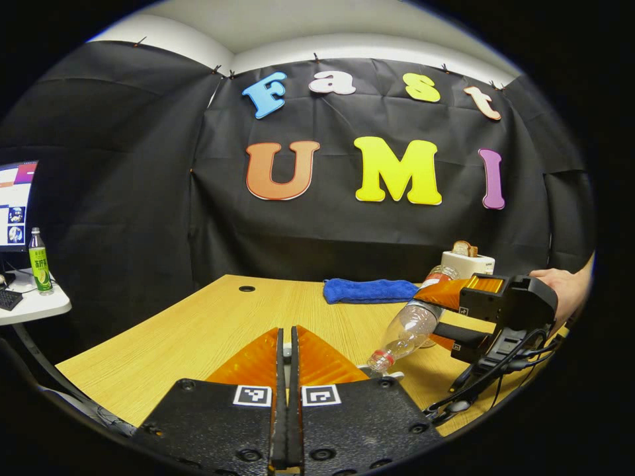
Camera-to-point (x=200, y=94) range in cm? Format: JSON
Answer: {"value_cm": 74.8}
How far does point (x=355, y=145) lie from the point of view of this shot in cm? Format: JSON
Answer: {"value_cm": 74.2}
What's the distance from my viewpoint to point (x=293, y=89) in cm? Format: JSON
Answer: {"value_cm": 79.2}
